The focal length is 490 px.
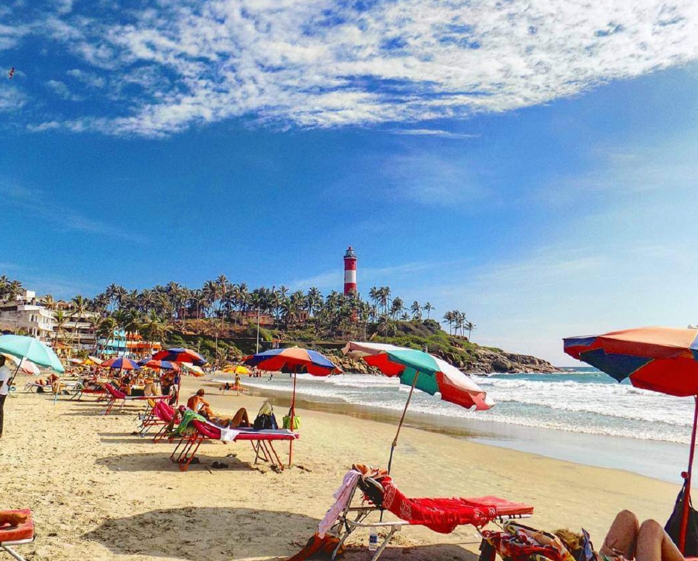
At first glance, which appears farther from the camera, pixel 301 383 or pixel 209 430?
pixel 301 383

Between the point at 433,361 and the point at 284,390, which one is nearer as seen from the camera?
the point at 433,361

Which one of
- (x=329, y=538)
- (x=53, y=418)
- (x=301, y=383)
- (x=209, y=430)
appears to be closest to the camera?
(x=329, y=538)

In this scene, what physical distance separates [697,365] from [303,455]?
8025 mm

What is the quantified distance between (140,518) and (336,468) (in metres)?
4.54

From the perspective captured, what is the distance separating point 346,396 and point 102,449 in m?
26.3

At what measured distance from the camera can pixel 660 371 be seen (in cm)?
538

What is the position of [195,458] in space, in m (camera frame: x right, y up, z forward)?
(-2.97, -3.46, 9.41)

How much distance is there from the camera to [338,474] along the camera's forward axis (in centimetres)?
916

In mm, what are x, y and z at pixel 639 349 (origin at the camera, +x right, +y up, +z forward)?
(2252, -541, 3766)

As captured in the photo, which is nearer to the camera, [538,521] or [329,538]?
[329,538]

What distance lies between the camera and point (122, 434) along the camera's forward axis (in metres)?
12.2

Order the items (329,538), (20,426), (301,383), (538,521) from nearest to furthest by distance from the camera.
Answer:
(329,538)
(538,521)
(20,426)
(301,383)

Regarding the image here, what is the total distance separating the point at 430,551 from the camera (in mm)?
5564

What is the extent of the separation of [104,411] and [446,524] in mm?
15086

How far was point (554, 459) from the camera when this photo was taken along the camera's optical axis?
42.5 feet

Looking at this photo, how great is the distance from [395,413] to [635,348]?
813 inches

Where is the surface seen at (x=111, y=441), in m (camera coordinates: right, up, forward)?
(-5.35, -3.64, 10.94)

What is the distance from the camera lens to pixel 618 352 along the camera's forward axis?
3.90 m

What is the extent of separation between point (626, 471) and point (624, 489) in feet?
7.12

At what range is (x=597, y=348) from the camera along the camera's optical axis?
4.18 meters

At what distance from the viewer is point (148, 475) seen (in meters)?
8.06

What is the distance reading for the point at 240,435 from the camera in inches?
338
